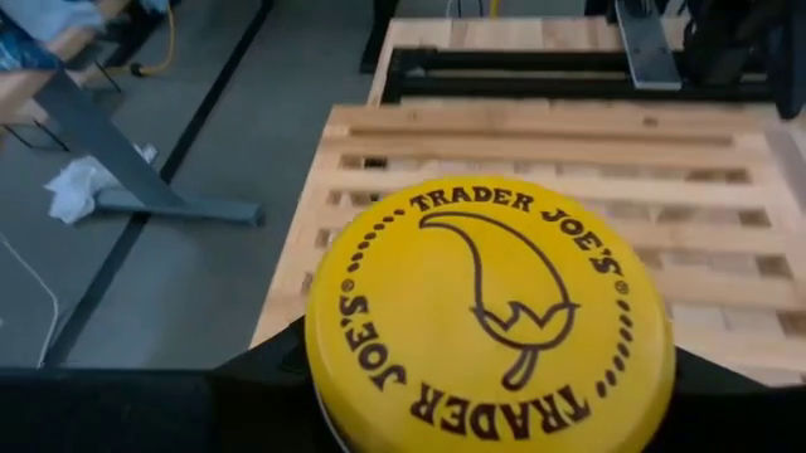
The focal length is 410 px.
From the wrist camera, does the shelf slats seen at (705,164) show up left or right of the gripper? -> Right
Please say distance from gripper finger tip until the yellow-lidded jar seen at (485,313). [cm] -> 4.7 centimeters
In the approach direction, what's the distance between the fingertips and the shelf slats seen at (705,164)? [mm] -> 127 millimeters
